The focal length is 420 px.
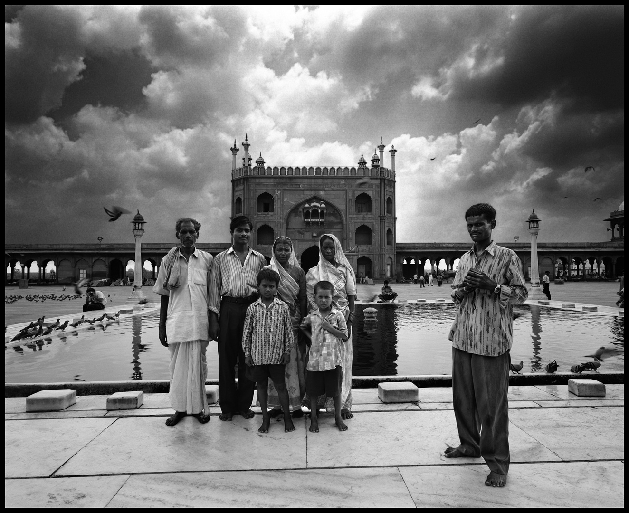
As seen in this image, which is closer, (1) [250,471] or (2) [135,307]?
(1) [250,471]

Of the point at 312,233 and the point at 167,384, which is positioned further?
the point at 312,233

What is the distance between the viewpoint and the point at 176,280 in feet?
10.4

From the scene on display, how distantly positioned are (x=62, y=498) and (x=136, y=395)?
4.42 ft

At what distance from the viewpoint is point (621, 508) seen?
1781 mm

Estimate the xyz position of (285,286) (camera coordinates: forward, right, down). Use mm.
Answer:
(3211, -223, 231)

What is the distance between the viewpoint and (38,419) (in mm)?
3090

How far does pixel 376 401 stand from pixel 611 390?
2113mm

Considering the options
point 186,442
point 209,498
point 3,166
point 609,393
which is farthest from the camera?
point 609,393

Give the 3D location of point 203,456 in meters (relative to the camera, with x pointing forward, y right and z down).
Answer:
(2.46, -0.65, 1.17)

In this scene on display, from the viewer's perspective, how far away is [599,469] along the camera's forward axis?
225 cm

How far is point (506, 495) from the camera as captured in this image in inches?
78.9

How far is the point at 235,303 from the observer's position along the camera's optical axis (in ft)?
10.5

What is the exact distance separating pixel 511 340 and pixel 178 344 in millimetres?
2275

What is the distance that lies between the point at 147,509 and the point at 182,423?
3.67 feet

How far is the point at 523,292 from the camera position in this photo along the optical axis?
2.33m

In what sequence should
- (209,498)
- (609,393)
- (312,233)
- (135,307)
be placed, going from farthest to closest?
(312,233), (135,307), (609,393), (209,498)

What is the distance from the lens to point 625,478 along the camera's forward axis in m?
1.45

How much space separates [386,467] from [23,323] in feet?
31.6

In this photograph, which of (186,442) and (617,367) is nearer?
(186,442)

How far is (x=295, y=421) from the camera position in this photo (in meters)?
3.08

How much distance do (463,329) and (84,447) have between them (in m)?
2.40

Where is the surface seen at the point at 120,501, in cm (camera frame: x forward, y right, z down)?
(197, -91, 115)
